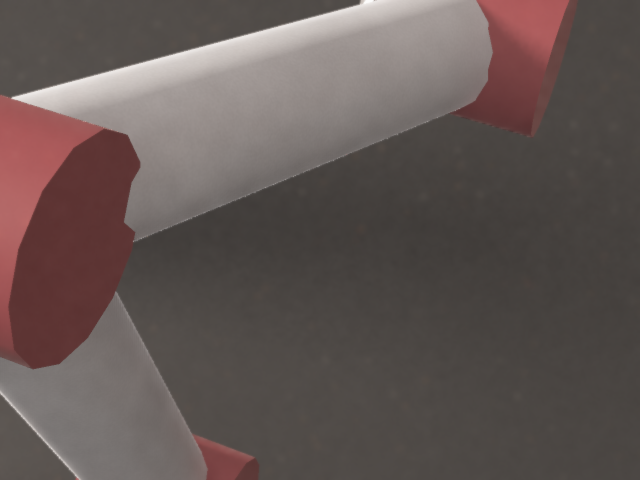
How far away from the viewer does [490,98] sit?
356 mm

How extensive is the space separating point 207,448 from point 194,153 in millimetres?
200

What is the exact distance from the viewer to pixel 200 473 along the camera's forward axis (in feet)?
1.338

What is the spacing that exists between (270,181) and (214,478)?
16.8 centimetres

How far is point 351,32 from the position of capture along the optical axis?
30.9 cm

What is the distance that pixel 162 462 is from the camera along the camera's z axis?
0.360m

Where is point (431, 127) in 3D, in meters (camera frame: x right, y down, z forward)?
(0.069, -0.070, 0.695)

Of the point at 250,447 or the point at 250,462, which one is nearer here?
the point at 250,462

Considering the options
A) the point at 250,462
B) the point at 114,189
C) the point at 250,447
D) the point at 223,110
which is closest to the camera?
the point at 114,189

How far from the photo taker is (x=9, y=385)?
28.0cm

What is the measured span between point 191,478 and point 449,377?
0.726 feet

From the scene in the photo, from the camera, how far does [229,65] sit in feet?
0.911

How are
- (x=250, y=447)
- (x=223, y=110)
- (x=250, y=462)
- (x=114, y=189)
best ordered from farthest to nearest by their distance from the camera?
(x=250, y=447)
(x=250, y=462)
(x=223, y=110)
(x=114, y=189)

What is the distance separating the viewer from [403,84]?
316 millimetres

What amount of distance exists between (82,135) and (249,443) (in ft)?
1.185

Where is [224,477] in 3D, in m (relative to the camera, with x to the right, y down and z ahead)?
(-0.036, 0.089, 0.420)

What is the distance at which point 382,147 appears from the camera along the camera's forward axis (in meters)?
0.685

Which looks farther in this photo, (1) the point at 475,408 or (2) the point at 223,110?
(1) the point at 475,408

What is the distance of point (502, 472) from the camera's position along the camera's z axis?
552 mm

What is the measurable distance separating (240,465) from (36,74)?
1.261ft

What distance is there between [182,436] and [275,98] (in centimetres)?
14.3

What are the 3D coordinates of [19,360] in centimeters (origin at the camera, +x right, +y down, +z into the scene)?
(-6.1, 2.4, 22.6)
